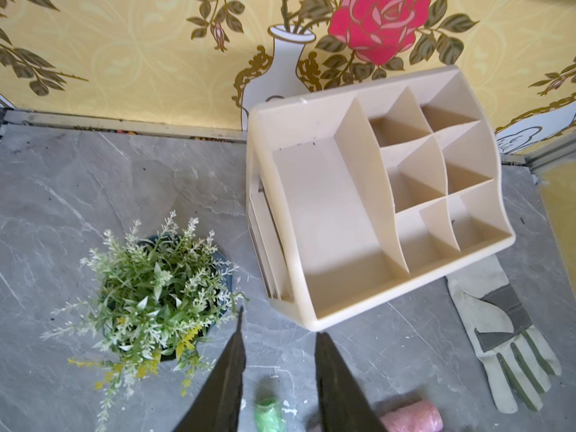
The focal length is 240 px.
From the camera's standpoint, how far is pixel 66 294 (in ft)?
1.177

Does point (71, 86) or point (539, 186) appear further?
point (539, 186)

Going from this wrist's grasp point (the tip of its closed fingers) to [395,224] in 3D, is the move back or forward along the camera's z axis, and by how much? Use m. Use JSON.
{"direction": "forward", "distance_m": 0.098}

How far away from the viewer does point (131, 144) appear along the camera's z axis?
0.439 meters

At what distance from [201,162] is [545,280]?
2.391 feet

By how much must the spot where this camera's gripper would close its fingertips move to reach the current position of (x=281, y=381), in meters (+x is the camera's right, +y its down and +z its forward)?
(-0.006, 0.193, 0.287)

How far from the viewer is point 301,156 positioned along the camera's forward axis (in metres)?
0.238

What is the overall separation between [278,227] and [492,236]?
8.09 inches

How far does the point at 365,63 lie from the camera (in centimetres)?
37.1

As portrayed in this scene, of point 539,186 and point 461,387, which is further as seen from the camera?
point 539,186

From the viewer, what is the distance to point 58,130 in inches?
16.53

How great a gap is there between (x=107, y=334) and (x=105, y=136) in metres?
0.362

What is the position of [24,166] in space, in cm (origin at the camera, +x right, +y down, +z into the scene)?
(-45.7, -8.0, 39.4)

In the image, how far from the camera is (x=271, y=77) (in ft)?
1.268

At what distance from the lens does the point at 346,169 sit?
239 mm

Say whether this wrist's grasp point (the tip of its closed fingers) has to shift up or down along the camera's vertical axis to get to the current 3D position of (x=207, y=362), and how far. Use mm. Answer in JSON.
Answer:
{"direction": "down", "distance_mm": 162}

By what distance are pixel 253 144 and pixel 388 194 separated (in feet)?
0.364

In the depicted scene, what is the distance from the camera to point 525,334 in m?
0.471

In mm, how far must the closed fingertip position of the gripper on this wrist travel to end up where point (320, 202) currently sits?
149

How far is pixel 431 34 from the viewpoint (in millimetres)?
334

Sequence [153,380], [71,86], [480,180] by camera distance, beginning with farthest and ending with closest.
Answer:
[71,86] > [153,380] > [480,180]

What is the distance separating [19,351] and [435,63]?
731 mm

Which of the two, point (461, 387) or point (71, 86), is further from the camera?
point (461, 387)

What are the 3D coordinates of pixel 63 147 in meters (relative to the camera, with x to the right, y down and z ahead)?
(-0.407, -0.116, 0.414)

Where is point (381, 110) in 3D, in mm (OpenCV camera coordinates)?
(87, -93, 229)

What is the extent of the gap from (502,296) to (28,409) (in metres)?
0.787

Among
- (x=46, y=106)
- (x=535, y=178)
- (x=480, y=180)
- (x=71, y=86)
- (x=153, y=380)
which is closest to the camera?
(x=480, y=180)
